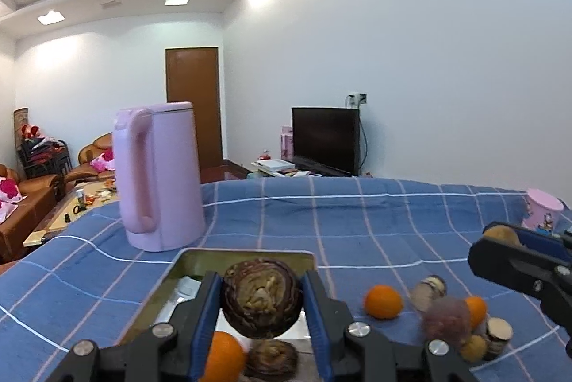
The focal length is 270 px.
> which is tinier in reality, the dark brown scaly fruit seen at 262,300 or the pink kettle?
The dark brown scaly fruit
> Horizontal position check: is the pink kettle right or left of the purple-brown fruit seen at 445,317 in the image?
Left
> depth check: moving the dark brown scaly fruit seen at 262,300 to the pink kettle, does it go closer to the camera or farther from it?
Farther
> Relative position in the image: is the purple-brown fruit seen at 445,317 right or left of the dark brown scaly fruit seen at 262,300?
Right
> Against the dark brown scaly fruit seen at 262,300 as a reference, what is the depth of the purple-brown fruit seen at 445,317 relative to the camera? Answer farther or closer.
Farther
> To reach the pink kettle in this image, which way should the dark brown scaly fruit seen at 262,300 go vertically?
Up
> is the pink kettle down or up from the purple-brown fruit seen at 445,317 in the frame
Up
